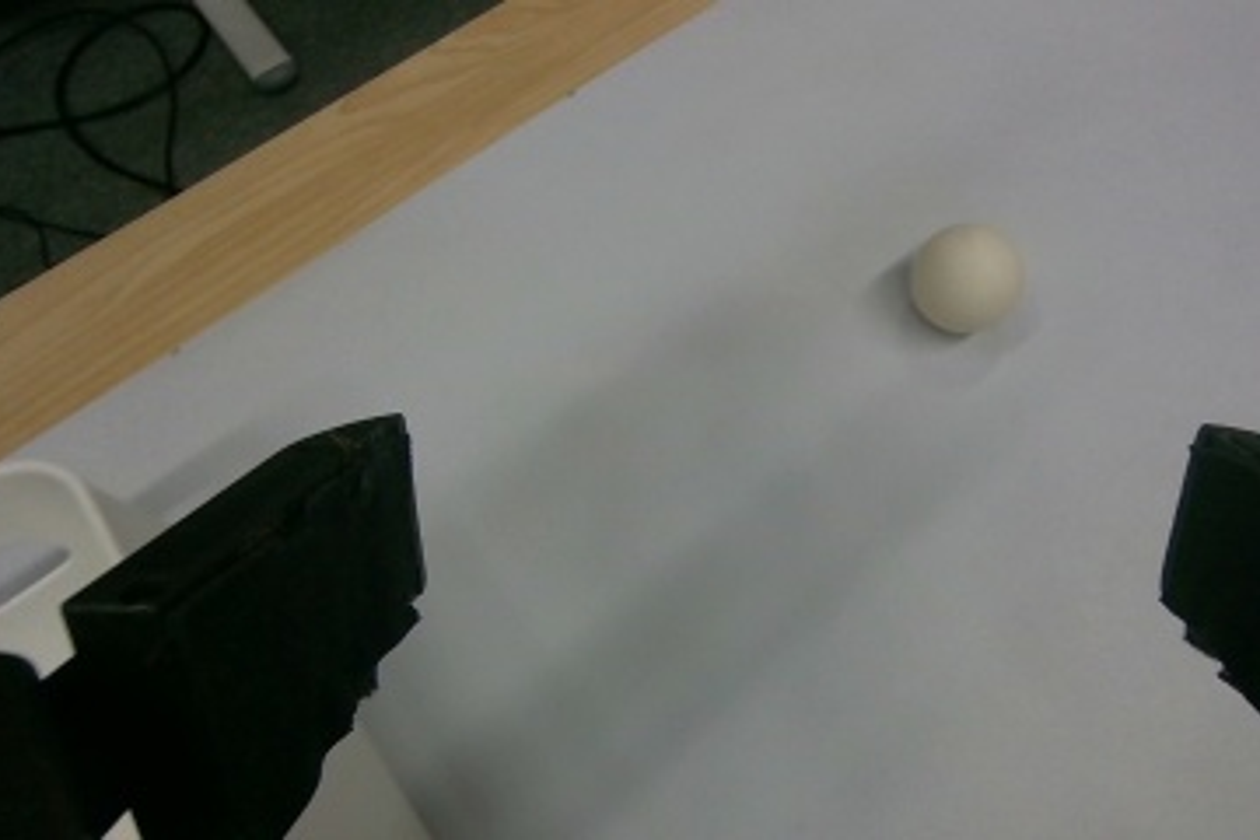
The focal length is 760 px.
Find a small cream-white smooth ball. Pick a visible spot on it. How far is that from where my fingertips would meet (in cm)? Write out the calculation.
Where the fingertips would meet: at (785, 470), depth ~ 11.4 cm
Small cream-white smooth ball: at (964, 260), depth ~ 26.5 cm
Forward = object depth - fingertip depth = 26.5 - 11.4 = 15.1 cm
Right of the fingertips ~ 7.5 cm
Down from the fingertips ~ -6.3 cm
Total distance = sqrt(forward**2 + right**2 + down**2) = sqrt(15.1**2 + 7.5**2 + (-6.3)**2) = 18.0 cm
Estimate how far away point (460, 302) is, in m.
0.307
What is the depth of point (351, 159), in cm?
36.6
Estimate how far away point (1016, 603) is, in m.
0.256
